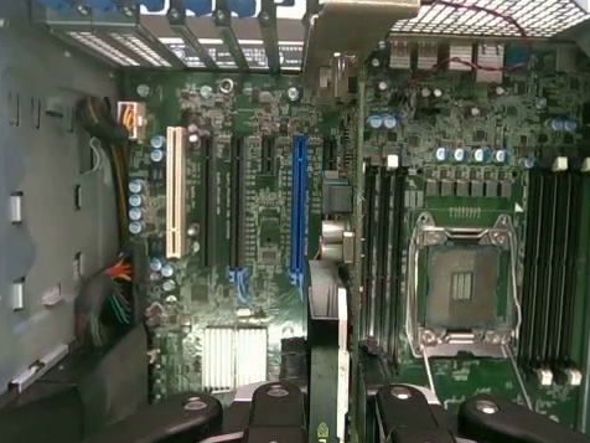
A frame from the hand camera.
### What is the distance between the camera and the spot at (294, 179), in m? Reply in plain English.
Around 0.330 m.

### What's the distance to the spot at (52, 330) from the camera position, in m? Reply in plain English.
Close to 0.250 m.

### Find the difference in distance from the camera, the spot at (198, 71) versus the spot at (42, 174). (in m) Reply in plain English.
The spot at (198, 71) is 0.088 m farther back.

